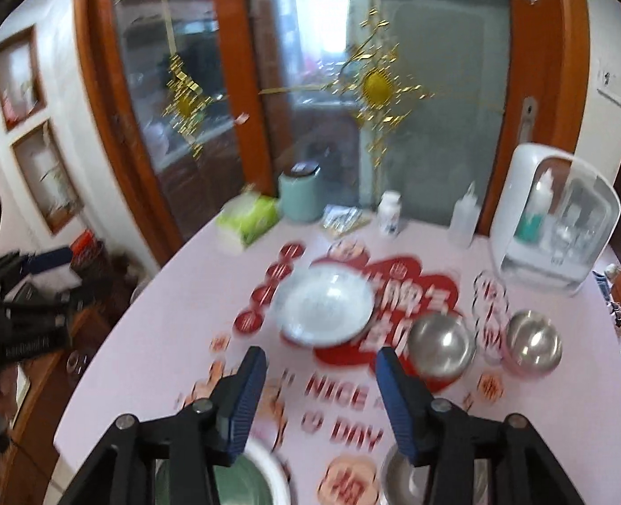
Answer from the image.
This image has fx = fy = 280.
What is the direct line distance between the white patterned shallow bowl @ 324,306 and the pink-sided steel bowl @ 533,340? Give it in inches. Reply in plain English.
Measured point to point, the white patterned shallow bowl @ 324,306 and the pink-sided steel bowl @ 533,340 are 15.4 in apart.

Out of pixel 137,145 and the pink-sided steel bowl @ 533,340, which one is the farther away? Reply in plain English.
Of the pair pixel 137,145 and the pink-sided steel bowl @ 533,340, the one farther out is pixel 137,145.

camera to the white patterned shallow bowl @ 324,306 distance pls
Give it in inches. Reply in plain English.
Relative to the camera, the white patterned shallow bowl @ 324,306 sits at a depth of 19.2 in.

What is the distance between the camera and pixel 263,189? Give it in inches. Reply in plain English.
Measured from the camera, pixel 263,189 is 32.3 in away.

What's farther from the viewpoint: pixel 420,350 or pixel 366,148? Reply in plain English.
Between pixel 420,350 and pixel 366,148, the object deeper in the scene is pixel 366,148.

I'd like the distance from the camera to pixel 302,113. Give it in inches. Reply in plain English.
Along the camera's viewing axis, pixel 302,113 is 25.5 in out.

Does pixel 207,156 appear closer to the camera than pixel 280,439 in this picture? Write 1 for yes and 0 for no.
0

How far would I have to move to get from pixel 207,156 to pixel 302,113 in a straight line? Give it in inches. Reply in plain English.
The distance separating pixel 207,156 and pixel 302,113 is roughly 16.4 in.

